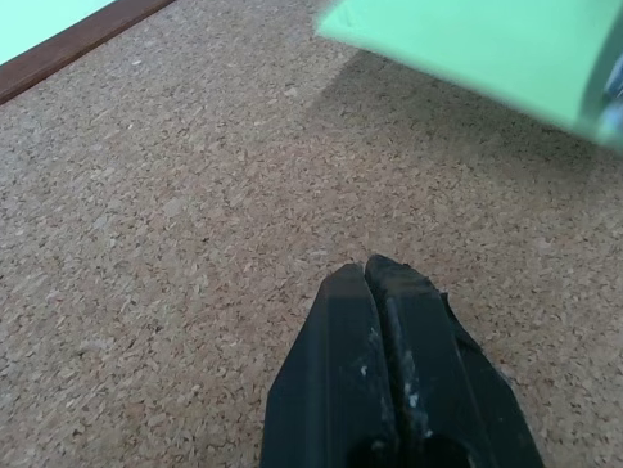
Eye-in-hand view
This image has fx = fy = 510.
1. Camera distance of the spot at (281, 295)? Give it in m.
The spot at (281, 295) sits about 0.107 metres away.
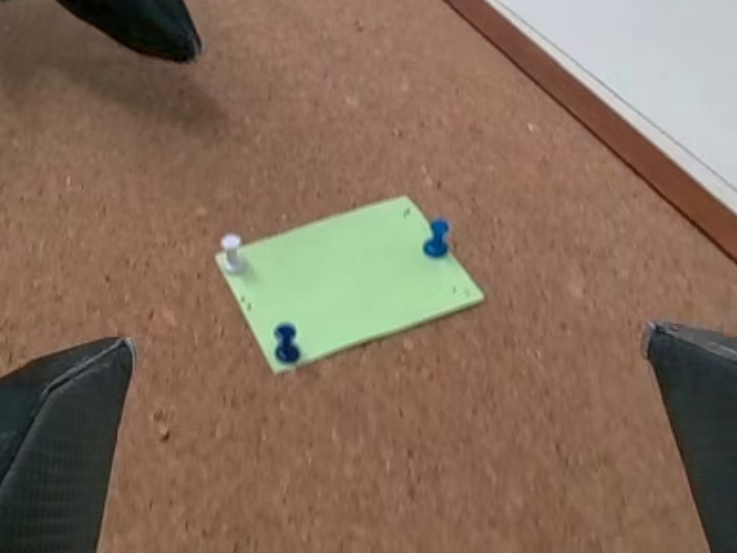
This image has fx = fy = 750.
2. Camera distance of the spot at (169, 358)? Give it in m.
The spot at (169, 358) sits about 0.220 metres away.
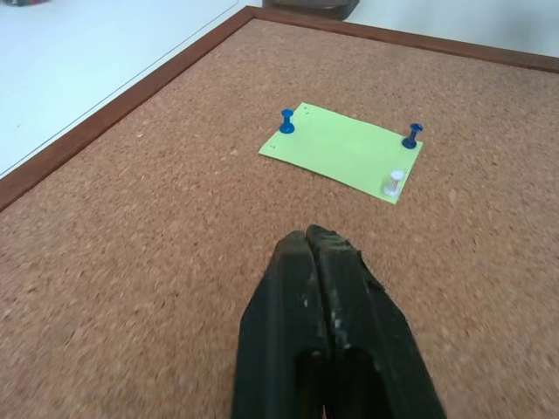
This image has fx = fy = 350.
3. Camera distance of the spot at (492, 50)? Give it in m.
The spot at (492, 50) sits about 0.245 metres away.
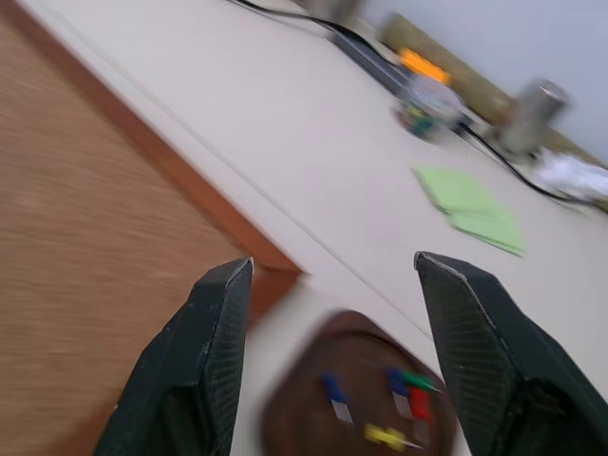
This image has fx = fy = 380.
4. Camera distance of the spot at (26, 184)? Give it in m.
The spot at (26, 184) sits about 0.177 metres away.
